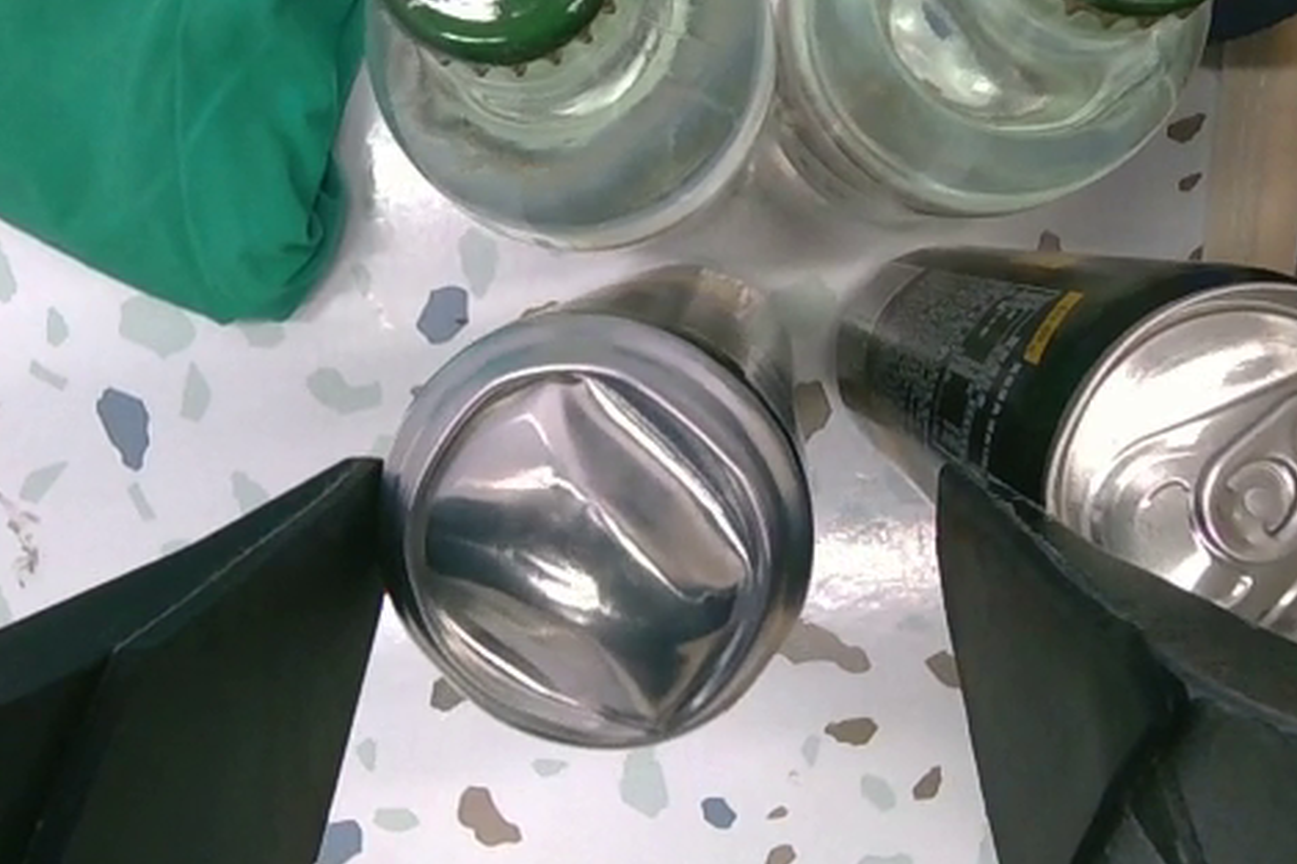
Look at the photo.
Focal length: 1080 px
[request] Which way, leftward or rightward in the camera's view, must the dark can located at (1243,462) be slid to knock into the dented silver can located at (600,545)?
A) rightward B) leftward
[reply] B
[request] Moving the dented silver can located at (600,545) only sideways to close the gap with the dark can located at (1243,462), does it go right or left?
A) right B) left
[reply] A
